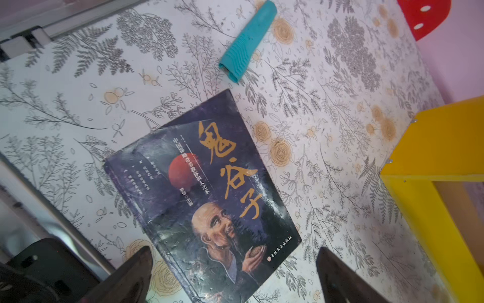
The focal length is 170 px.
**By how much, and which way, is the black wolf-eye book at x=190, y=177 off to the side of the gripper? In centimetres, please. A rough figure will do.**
left: 5 centimetres

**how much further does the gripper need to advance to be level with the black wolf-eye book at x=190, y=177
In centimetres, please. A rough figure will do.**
10 centimetres

